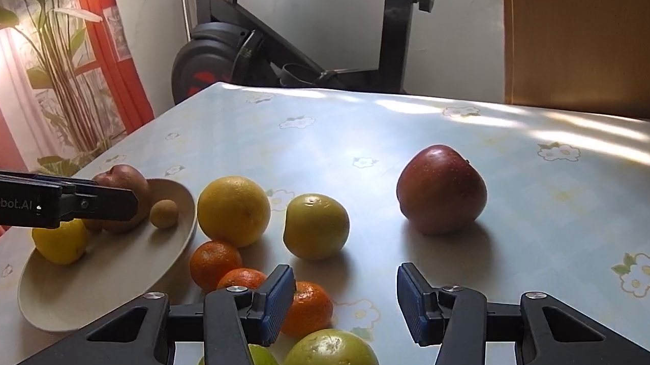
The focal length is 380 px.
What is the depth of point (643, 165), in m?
0.291
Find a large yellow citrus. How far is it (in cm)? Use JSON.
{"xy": [234, 207], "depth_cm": 26.6}
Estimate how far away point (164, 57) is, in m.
1.245
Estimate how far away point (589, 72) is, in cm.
40.5
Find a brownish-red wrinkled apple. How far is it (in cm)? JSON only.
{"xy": [440, 191], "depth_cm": 24.0}
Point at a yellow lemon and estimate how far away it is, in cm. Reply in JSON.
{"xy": [62, 245], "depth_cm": 27.5}
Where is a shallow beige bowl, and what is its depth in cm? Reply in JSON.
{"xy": [59, 298], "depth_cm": 25.3}
